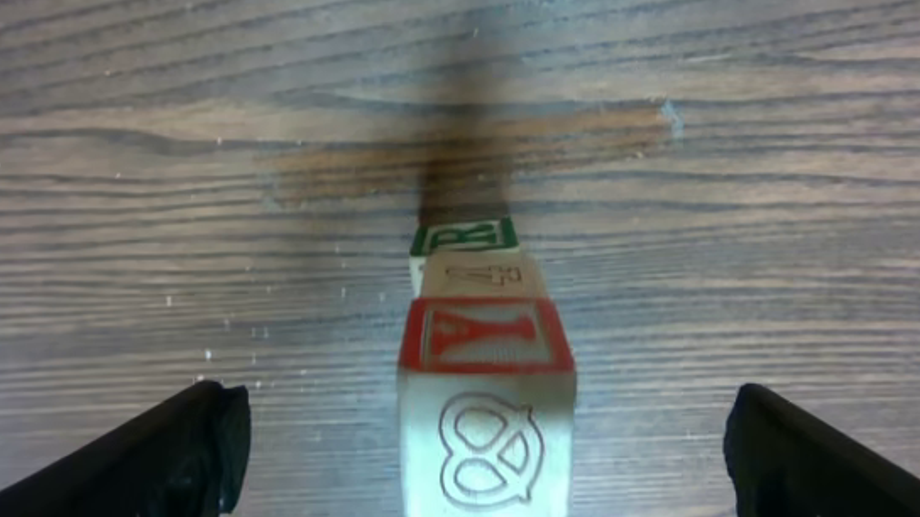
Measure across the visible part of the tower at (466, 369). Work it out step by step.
Real size: about 3.0 cm
Opposite edges: (398, 369), (575, 369)
Size in pixels = 575 - 398 = 177 px
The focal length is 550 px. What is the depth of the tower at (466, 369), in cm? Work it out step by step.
Distance = focal length * real size / size in pixels = 550 * 3.0 / 177 = 9.3 cm
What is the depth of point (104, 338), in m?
0.187
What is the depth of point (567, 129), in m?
0.167
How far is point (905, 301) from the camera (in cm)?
18.4
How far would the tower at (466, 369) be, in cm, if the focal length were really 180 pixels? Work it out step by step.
Distance = focal length * real size / size in pixels = 180 * 3.0 / 177 = 3.1 cm
